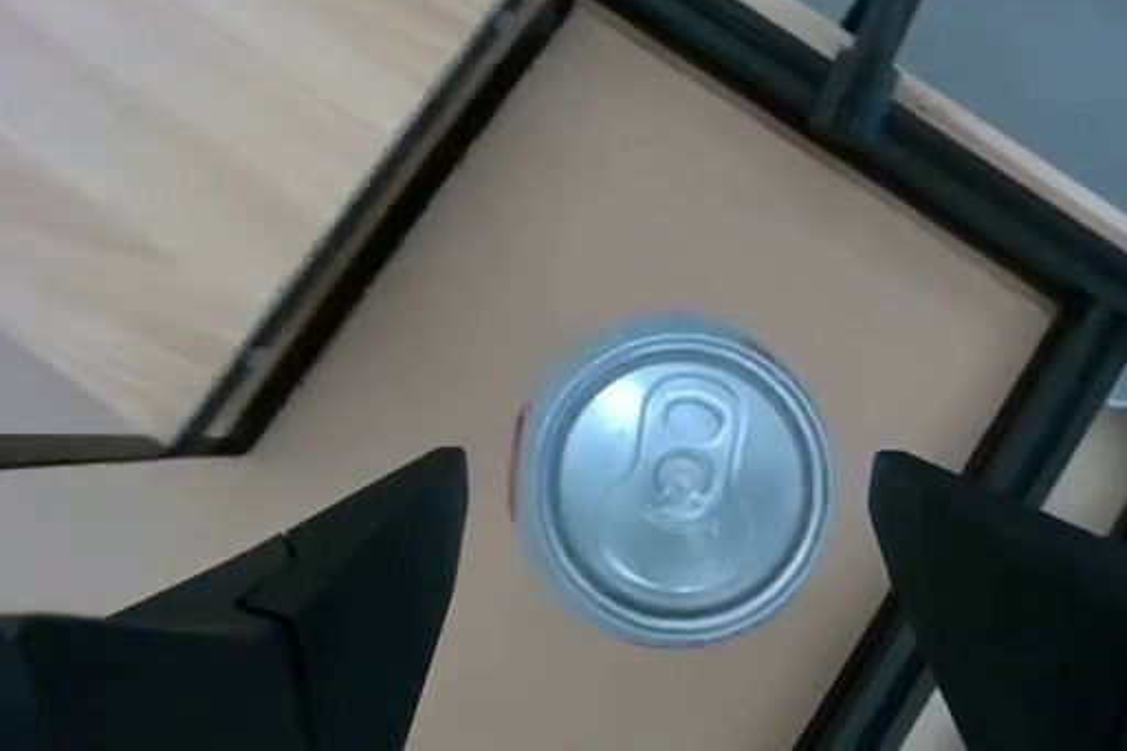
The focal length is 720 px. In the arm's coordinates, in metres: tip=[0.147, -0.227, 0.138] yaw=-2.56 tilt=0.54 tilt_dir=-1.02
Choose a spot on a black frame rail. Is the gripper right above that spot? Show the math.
Black frame rail: at (1040, 421)
Going straight down, the gripper lands at: (628, 482)
Gap right in the image: about 0.145 m
Gap up in the image: about 0.022 m
Image right, in the arm's axes = (cos(yaw), sin(yaw)) = (cos(-2.56), sin(-2.56)) = (-0.836, -0.549)
Image up, in the arm's axes = (-sin(yaw), cos(yaw)) = (0.549, -0.836)
Move = gap right * image right + gap up * image up = 0.145 * (-0.836, -0.549) + 0.022 * (0.549, -0.836) = (-0.109, -0.098) m
Goal = tip + move = (0.147, -0.227) + (-0.109, -0.098) = (0.038, -0.325) m
Distance to move = sqrt((-0.109)^2 + (-0.098)^2) = 0.147 m
Lined up (within 0.02 m)? 0.147 >= 0.02, so no
